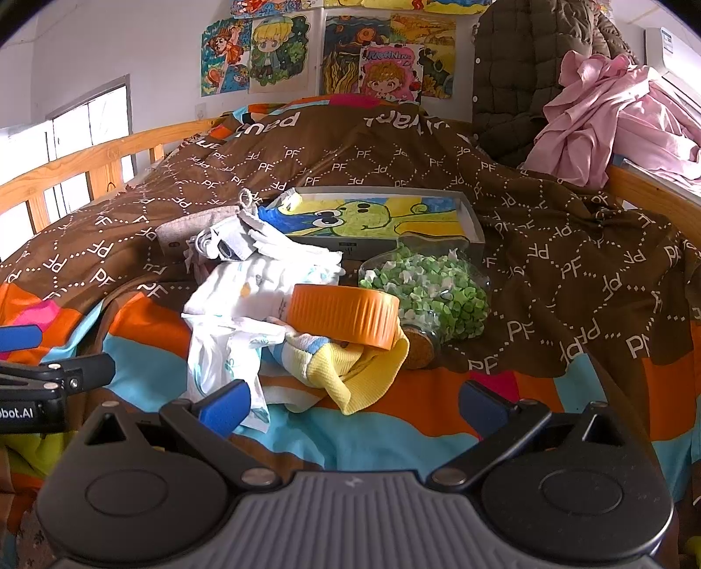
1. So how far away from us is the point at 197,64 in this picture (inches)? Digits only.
40.7
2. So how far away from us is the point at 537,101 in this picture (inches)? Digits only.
23.4
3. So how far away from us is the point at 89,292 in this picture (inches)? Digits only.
12.1
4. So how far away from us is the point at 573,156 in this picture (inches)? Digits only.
17.8
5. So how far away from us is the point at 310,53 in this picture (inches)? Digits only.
39.5
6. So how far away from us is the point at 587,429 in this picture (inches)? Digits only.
2.5
